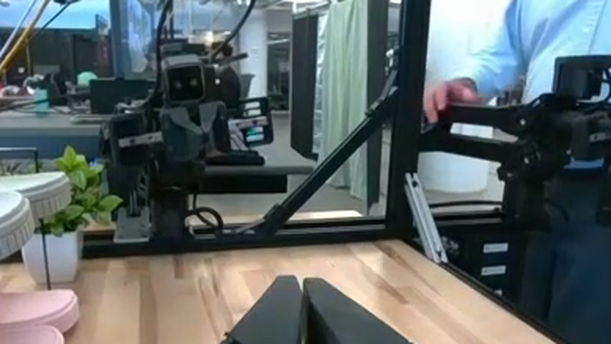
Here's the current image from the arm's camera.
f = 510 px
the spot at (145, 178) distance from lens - 70.1 cm
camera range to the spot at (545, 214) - 88.5 cm
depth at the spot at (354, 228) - 81.2 cm
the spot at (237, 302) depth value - 56.8 cm
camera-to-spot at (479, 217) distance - 88.0 cm
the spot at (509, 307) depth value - 59.6 cm
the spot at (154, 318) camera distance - 52.3 cm
